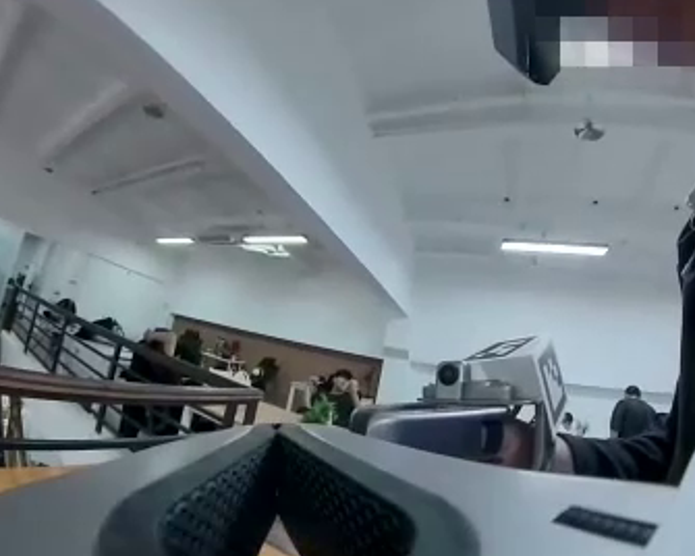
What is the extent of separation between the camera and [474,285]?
3.823m

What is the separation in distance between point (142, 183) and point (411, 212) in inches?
138.93

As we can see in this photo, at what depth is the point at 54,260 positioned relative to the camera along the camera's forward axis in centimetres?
359.3

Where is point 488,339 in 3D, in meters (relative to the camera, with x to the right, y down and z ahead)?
(1.643, 0.697, 3.608)

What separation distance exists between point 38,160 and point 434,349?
20.100 ft

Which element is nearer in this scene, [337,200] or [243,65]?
[243,65]

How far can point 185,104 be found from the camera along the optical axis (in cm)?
93.5

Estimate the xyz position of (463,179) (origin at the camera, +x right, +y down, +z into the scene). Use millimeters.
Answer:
(1099, -904, 2885)

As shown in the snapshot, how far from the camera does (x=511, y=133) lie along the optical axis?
2.287m

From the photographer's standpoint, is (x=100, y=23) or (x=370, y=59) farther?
(x=370, y=59)

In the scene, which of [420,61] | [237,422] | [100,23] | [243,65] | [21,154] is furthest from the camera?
[21,154]

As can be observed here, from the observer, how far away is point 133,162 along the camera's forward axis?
10.752 ft

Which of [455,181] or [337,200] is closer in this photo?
[337,200]

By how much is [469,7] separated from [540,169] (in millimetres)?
1557

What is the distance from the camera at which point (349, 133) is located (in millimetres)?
2052

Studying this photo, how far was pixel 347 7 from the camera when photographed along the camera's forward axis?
1.531 m

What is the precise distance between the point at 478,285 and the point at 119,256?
17.985ft

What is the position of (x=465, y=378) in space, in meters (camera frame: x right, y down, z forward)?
(0.091, 0.075, 0.236)

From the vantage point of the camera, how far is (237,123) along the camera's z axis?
3.452ft

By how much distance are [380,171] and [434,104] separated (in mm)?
721

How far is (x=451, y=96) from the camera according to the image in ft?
6.775

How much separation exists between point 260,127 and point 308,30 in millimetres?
829

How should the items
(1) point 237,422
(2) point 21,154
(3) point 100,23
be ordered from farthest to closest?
(2) point 21,154, (1) point 237,422, (3) point 100,23
